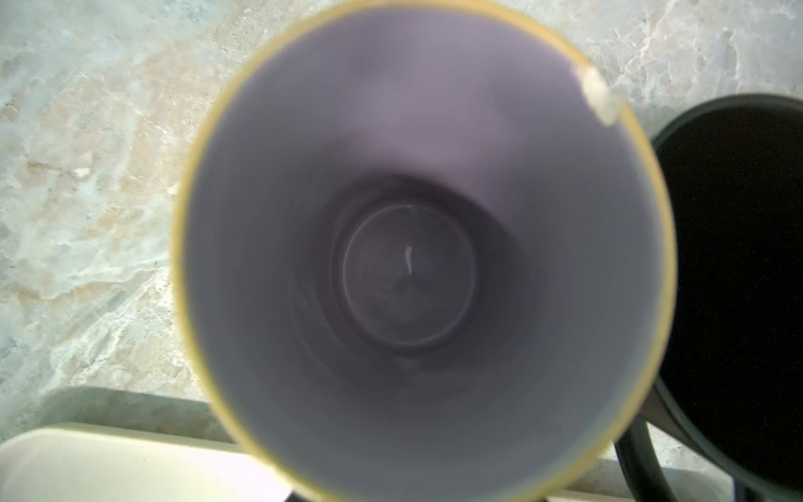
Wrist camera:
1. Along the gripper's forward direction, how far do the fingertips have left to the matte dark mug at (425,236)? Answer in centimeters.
7.2 centimeters ahead.
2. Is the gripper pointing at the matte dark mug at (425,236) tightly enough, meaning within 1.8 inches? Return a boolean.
True
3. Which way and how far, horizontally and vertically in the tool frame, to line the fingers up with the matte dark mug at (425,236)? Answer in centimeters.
Move 0.7 centimeters right and 2.8 centimeters up.
